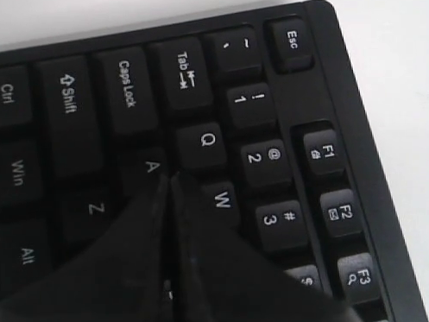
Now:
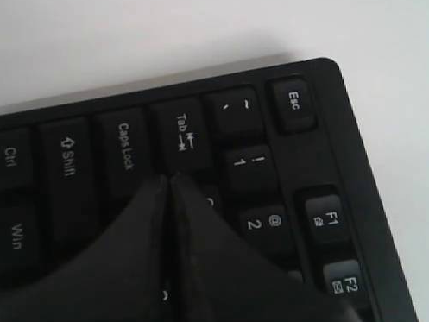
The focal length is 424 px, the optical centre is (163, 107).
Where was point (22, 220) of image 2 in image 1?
[23, 156]
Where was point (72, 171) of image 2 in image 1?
[73, 108]
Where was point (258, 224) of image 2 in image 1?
[258, 158]
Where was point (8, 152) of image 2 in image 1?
[4, 89]
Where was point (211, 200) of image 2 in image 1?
[212, 137]
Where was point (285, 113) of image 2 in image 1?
[283, 52]
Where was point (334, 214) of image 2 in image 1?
[330, 147]
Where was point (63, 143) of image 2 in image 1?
[62, 80]
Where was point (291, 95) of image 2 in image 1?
[289, 34]
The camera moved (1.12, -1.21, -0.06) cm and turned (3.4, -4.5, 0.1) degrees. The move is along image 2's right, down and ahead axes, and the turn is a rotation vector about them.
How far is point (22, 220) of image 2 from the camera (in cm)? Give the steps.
Same point in image 1: (23, 156)
Lens distortion: small
With the camera's turn undone = (23, 156) rotated by (-3.4, 4.5, -0.1) degrees = (58, 181)
Shift in y = 181 − 220 = -39 px
Pixels from centre = 181 − 107 = 74 px
Depth = (focal length × move down − pixels from centre × move ahead) ÷ shift = (424 × (-1.21) − 74 × (-0.06)) ÷ (-39) = (-513.04 − (-4.44)) ÷ (-39) = -508.6 ÷ (-39) = 13.0 cm
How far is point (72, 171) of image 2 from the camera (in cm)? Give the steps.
Same point in image 1: (73, 108)
Lens distortion: small
With the camera's turn undone = (73, 108) rotated by (-3.4, 4.5, -0.1) degrees = (107, 133)
Shift in y = 133 − 171 = -38 px
Pixels from centre = 133 − 107 = 26 px
Depth = (focal length × move down − pixels from centre × move ahead) ÷ shift = (424 × (-1.21) − 26 × (-0.06)) ÷ (-38) = (-513.04 − (-1.56)) ÷ (-38) = -511.48 ÷ (-38) = 13.5 cm
